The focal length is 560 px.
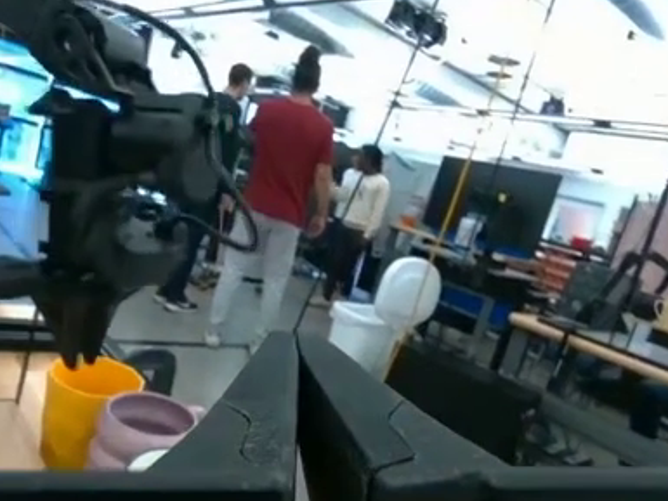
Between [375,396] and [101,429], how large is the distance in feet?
1.355

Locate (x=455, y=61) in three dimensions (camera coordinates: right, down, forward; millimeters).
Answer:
(952, -1523, 4718)

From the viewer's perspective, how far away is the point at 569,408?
2533mm

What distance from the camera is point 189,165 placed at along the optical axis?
392mm

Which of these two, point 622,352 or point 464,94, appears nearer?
point 622,352

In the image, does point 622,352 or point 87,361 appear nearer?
point 87,361

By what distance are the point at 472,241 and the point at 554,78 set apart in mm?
2382

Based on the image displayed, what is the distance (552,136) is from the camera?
4751 millimetres

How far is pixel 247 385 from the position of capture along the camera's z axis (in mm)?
78

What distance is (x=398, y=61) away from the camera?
196.02 inches

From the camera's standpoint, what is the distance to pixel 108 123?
0.386 meters

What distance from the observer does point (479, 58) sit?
471.5 centimetres

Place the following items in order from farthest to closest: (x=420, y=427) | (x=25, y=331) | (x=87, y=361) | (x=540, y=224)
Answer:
(x=540, y=224) > (x=25, y=331) > (x=87, y=361) > (x=420, y=427)

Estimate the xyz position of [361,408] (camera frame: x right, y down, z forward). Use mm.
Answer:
(3, 20, 74)

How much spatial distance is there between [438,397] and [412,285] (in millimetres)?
506

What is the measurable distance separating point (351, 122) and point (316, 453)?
202.39 inches

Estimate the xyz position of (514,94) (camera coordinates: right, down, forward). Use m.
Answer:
(1.388, -1.227, 4.673)

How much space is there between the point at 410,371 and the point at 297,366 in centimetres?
246.6

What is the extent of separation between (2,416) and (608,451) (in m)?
2.623

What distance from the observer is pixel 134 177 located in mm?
391

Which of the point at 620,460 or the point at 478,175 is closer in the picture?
the point at 620,460

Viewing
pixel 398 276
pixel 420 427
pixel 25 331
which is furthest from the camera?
pixel 398 276

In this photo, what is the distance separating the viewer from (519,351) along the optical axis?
2726 millimetres
